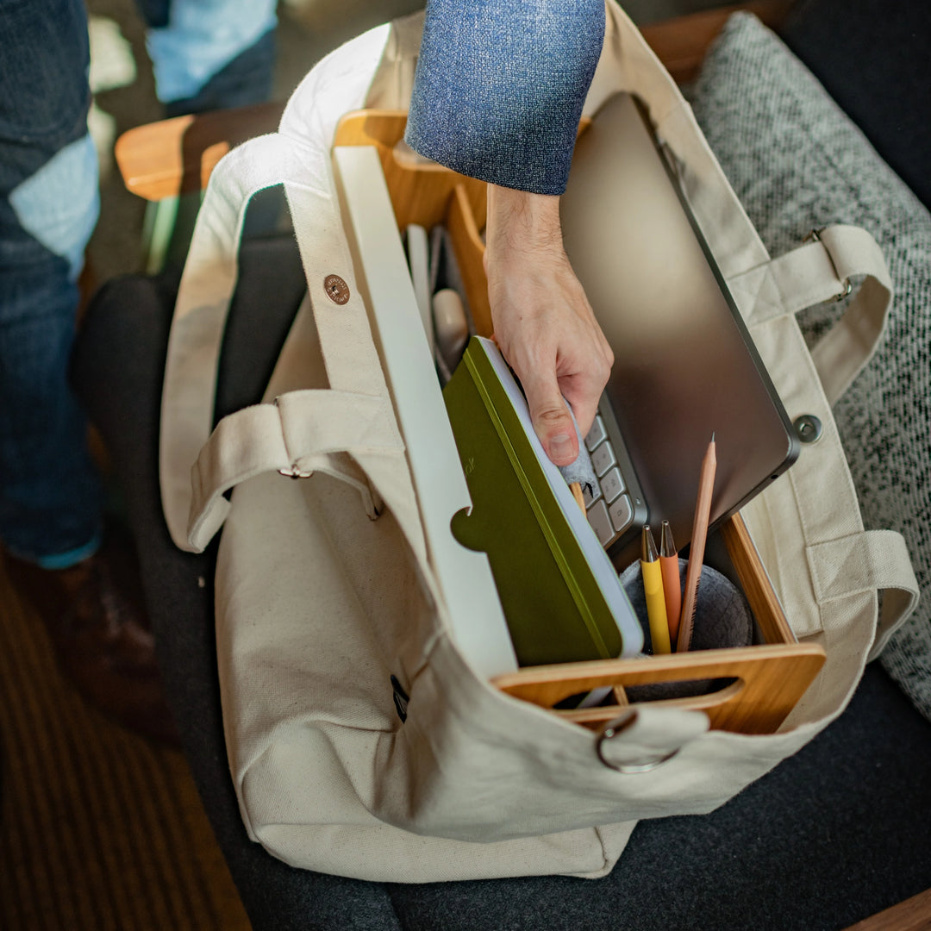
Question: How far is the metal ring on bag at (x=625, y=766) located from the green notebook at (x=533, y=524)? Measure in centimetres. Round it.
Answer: 12

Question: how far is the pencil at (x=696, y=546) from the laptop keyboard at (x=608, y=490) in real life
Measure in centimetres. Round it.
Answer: 7

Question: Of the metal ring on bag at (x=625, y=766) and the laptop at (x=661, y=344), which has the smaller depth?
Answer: metal ring on bag

